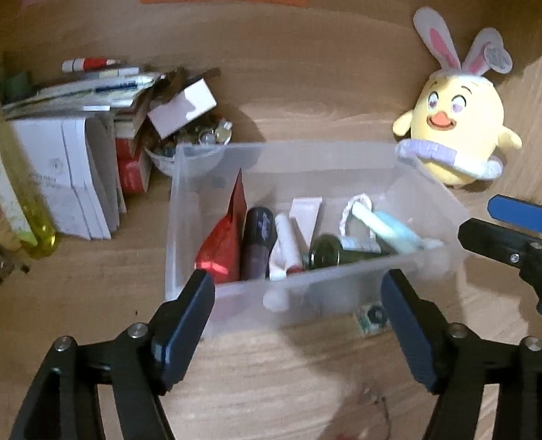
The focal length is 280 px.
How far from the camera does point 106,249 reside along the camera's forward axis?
25.6 cm

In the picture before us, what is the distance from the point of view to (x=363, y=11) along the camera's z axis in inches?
11.63

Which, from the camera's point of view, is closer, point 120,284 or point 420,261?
point 420,261

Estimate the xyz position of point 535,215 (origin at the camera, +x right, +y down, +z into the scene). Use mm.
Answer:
(183, 1, 133)

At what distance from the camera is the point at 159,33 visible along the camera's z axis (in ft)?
0.891

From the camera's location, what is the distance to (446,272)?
234mm

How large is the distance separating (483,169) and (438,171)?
0.068 metres

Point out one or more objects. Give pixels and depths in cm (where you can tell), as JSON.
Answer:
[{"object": "clear plastic bin", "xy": [188, 225]}, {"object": "dark tube", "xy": [258, 241], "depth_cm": 24.5}, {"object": "bowl", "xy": [162, 165], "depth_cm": 30.0}, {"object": "red packet", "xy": [222, 243], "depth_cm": 20.0}, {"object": "small square packet", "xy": [369, 317], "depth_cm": 21.4}, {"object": "white tube", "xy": [285, 246], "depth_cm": 24.2}]

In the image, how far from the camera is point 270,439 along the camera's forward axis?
151mm

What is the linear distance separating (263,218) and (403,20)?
0.357 metres

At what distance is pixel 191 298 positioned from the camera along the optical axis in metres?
0.091

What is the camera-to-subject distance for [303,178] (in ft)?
1.025

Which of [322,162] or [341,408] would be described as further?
[322,162]

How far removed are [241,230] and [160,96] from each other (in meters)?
0.158

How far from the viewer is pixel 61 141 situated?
0.183 m

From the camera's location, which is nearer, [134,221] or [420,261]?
[420,261]

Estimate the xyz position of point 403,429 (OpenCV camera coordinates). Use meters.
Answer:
(0.092, 0.159, 0.151)

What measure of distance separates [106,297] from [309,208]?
227mm
